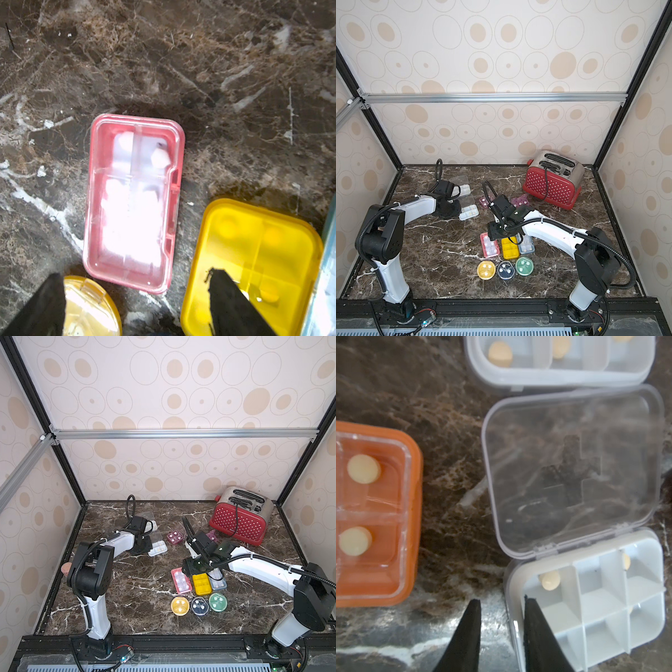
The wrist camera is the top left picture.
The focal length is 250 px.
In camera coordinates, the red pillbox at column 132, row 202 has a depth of 18.6 cm.
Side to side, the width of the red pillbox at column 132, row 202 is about 6.7 cm.
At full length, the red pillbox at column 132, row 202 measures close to 11.5 cm.
